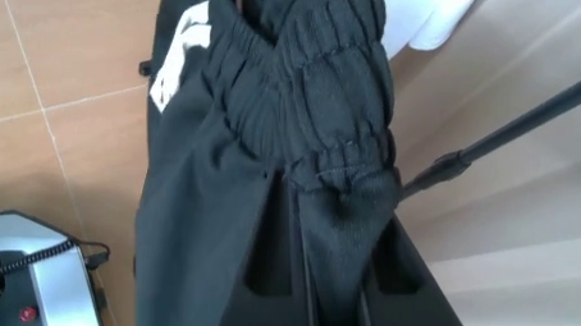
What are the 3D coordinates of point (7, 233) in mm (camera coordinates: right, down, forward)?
(-613, 153, 868)

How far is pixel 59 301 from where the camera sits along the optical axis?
848 millimetres

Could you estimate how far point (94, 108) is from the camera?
130.5cm

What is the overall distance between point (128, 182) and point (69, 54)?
0.48 m

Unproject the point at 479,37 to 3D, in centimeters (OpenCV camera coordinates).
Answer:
(36.5, -24.1, 80.5)

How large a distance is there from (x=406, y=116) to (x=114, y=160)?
0.88 meters

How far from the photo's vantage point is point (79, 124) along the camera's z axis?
1271 mm

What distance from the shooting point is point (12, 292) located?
846mm

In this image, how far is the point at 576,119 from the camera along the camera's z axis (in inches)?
27.71

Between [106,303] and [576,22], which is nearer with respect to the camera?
[576,22]

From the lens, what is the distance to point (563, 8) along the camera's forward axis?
25.64 inches

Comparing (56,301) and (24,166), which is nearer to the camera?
(56,301)

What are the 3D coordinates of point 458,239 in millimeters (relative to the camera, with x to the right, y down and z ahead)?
(452, 207, 1093)

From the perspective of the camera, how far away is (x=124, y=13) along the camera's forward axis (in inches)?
57.40

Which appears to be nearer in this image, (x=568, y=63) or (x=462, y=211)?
(x=568, y=63)

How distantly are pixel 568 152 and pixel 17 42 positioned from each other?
1.52 meters

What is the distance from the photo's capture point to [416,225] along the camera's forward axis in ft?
4.05

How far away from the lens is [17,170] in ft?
3.81

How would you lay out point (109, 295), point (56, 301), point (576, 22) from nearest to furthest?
1. point (576, 22)
2. point (56, 301)
3. point (109, 295)

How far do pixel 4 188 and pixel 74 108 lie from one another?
0.31m

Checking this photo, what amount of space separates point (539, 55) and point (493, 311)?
0.64 meters

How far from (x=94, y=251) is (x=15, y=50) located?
759mm

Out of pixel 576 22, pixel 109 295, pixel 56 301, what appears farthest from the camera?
pixel 109 295
